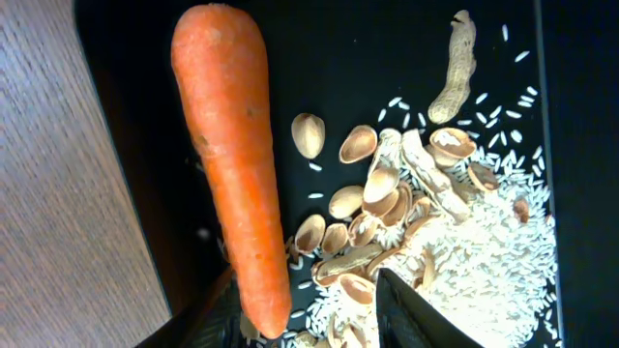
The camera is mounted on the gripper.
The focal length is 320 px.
Depth to the surface at column 456, row 203, please. Tell me briefly.
That's 14.8 cm.
Work out how far the surface at column 126, row 301 is from the camera's viewpoint. Tell me briefly.
I'd say 14.7 cm.
farther from camera: the surface at column 435, row 169 or the surface at column 259, row 198? Tell me briefly.
The surface at column 435, row 169, I'd say.
Depth reading at the surface at column 300, row 215? Tell me briefly.
14.6 cm.
Distance of the surface at column 542, row 150 relative to the surface at column 78, row 216? Tell me briefly.
Around 21.8 cm.
Quick one: depth of the surface at column 78, row 216? Tell me briefly.
Estimated at 13.7 cm.
